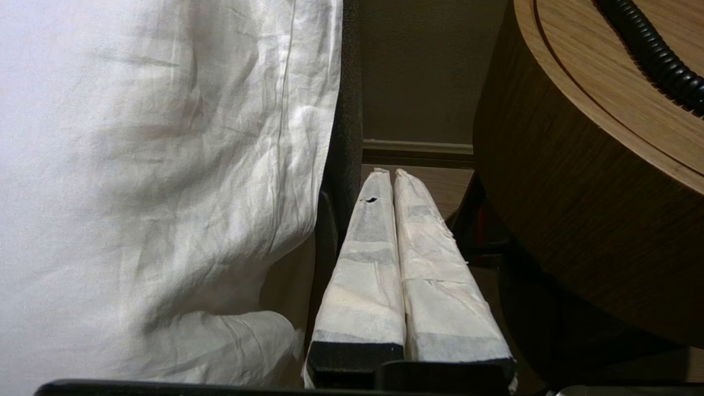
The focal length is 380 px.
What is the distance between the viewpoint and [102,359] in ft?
0.464

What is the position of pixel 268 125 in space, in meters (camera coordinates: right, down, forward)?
(-0.050, -0.044, 0.233)

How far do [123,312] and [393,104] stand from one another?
2.274ft

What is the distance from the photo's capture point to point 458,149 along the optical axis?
866mm

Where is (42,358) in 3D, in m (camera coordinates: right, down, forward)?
(-0.111, 0.058, 0.137)

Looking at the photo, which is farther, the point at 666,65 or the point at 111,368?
the point at 666,65

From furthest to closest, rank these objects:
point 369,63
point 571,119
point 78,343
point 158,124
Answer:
point 369,63 → point 571,119 → point 158,124 → point 78,343

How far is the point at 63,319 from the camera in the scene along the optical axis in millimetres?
138

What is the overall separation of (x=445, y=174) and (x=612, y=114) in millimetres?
654

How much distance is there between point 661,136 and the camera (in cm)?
21.2

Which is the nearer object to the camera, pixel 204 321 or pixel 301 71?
pixel 204 321

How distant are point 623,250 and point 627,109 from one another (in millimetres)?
91

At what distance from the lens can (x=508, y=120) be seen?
0.296m

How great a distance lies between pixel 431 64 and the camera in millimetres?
675

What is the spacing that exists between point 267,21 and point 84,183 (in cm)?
14.6

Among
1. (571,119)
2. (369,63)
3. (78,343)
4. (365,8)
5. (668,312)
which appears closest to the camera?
(78,343)

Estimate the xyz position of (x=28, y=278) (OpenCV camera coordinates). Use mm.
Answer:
(-115, 29, 136)

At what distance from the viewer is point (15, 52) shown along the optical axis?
15.2 centimetres

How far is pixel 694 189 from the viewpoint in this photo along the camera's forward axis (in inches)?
7.42

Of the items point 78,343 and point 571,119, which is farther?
point 571,119

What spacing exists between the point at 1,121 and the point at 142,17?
0.228ft

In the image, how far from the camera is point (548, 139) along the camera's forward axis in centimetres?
25.2

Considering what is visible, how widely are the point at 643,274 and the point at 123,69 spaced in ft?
1.057
